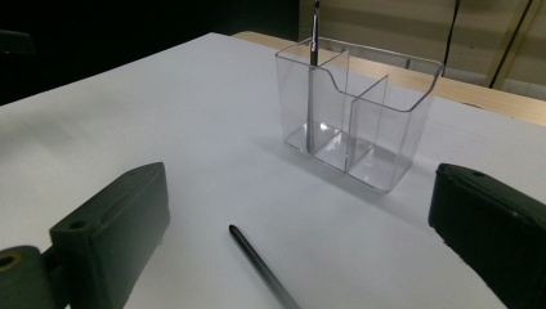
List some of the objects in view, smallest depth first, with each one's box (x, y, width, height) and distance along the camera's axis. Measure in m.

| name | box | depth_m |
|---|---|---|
| black pen | [229, 225, 71, 84] | 0.204 |
| clear plastic organizer | [276, 39, 167, 153] | 0.215 |
| black pen | [306, 0, 13, 154] | 0.273 |

